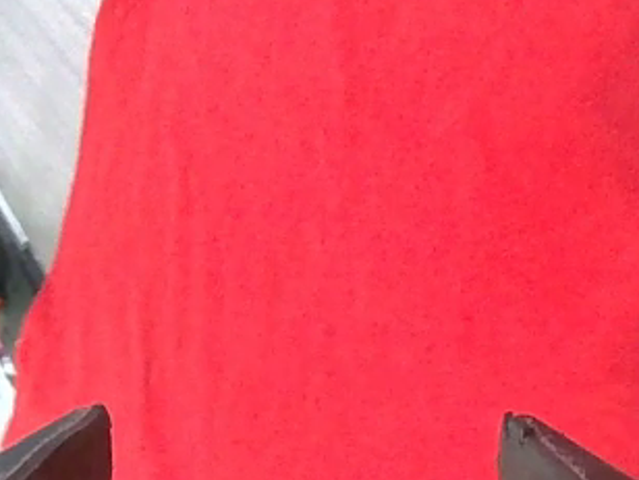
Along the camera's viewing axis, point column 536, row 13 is 25 cm out.
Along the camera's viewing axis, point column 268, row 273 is 35 cm out.
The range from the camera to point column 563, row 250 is 25 cm.
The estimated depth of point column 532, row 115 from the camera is 26 cm.
